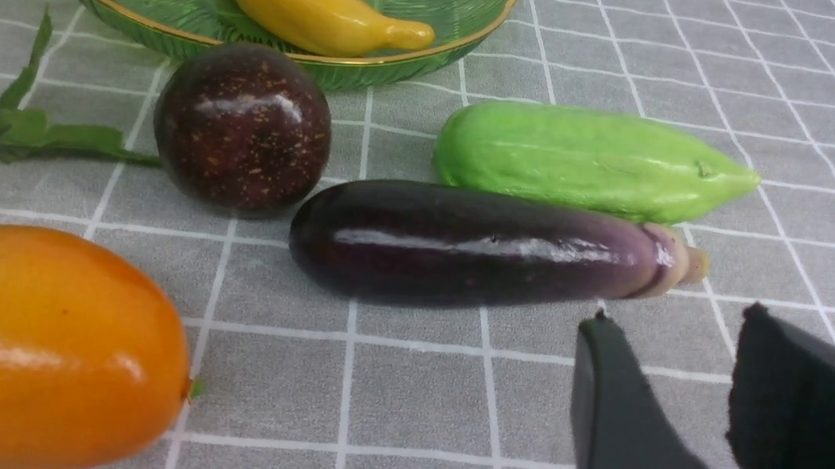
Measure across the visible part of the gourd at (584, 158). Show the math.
True span ≈ 13.1 cm
Edge pixels: (441, 130), (750, 191)
Span in pixels = √((750 − 441)² + (191 − 130)²) = 315 px
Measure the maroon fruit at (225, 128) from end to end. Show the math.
True span ≈ 6.1 cm
Edge pixels: (154, 128), (330, 128)
Span in pixels = 330 − 154 = 176 px
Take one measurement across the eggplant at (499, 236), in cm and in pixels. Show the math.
True span ≈ 4.0 cm
Edge pixels: (494, 304), (503, 194)
Span in pixels = √((503 − 494)² + (304 − 194)²) = 110 px
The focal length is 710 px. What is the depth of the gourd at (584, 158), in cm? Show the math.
Depth = focal length × true span ÷ span in pixels = 710 × 13.1 ÷ 315 = 29.5 cm
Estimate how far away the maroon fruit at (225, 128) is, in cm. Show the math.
Depth = focal length × true span ÷ span in pixels = 710 × 6.1 ÷ 176 = 24.6 cm
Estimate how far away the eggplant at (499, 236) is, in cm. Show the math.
Depth = focal length × true span ÷ span in pixels = 710 × 4.0 ÷ 110 = 25.8 cm
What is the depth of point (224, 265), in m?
0.259
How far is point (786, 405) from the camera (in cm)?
10.1
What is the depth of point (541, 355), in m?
0.252
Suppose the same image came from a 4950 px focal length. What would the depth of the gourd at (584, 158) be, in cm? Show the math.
Depth = focal length × true span ÷ span in pixels = 4950 × 13.1 ÷ 315 = 205.9 cm
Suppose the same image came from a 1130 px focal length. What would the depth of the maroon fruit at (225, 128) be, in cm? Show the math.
Depth = focal length × true span ÷ span in pixels = 1130 × 6.1 ÷ 176 = 39.2 cm
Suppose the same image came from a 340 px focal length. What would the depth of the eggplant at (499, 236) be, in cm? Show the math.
Depth = focal length × true span ÷ span in pixels = 340 × 4.0 ÷ 110 = 12.4 cm
